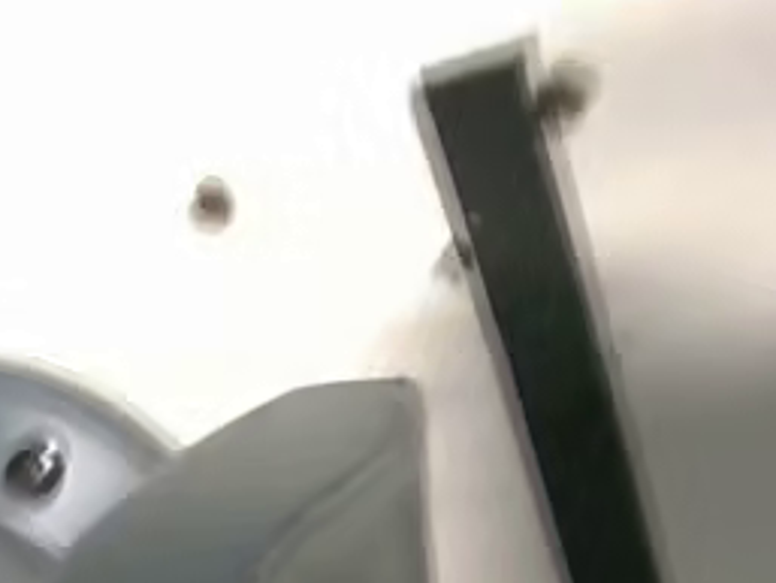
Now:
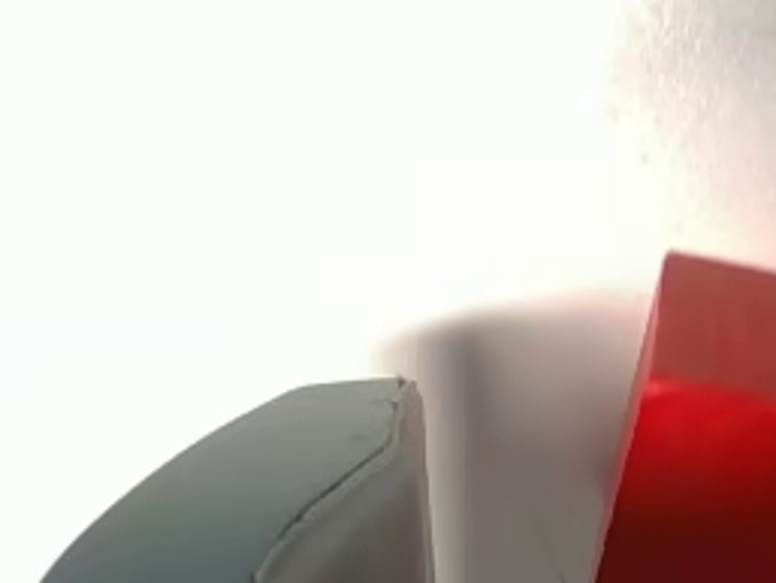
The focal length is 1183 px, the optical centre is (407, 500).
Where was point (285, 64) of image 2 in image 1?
out of view
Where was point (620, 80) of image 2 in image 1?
out of view
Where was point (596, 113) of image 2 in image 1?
out of view
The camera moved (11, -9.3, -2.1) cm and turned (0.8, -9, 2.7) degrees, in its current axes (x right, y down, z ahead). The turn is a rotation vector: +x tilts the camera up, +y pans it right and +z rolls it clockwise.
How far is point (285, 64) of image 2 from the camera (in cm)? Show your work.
Match in image 1: out of view, so can't triangulate
Depth ~ 15.0 cm
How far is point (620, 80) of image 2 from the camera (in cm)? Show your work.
Match in image 1: out of view, so can't triangulate
Depth ~ 14.1 cm
